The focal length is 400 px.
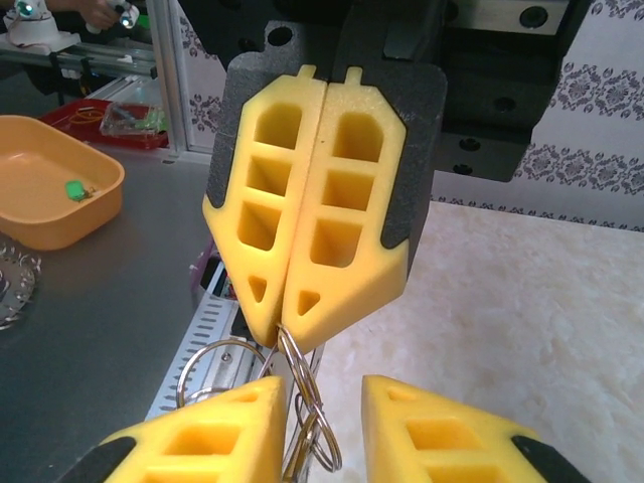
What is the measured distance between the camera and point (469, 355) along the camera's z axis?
457 mm

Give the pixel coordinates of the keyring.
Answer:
(303, 398)

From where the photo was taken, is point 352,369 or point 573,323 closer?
point 352,369

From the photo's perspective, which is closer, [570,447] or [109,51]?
[570,447]

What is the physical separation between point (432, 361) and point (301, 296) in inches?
15.56

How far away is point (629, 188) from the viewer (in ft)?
2.35

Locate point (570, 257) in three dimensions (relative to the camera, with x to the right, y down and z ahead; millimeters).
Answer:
(390, 18, 617)

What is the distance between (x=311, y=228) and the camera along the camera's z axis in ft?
0.29

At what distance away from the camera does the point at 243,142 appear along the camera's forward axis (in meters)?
0.09

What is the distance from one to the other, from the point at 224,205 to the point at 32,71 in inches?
51.83

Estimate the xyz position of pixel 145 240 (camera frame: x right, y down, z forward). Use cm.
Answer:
(-24.5, -0.7, 54.7)

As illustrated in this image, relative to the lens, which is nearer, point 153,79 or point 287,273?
point 287,273

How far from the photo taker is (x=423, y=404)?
0.246 ft

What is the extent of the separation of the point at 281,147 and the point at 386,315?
1.393ft

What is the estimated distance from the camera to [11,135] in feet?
1.99

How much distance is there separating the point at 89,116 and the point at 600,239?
98.6 cm

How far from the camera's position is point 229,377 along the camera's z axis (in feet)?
1.33

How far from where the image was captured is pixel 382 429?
0.218ft
